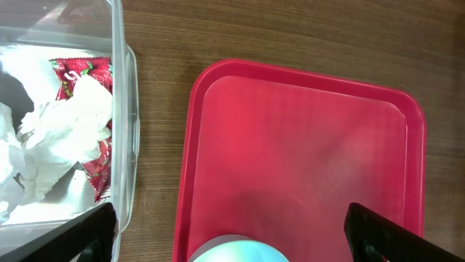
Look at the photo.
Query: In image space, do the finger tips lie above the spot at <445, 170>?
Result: no
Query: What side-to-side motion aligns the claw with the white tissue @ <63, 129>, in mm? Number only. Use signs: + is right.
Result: -138
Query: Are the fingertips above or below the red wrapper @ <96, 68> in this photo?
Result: below
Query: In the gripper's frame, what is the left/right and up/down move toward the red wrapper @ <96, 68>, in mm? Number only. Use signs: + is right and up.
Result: (-119, 32)
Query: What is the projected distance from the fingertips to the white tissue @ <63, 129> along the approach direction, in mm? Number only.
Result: 102
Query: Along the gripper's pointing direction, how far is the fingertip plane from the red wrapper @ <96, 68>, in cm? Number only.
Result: 13.8
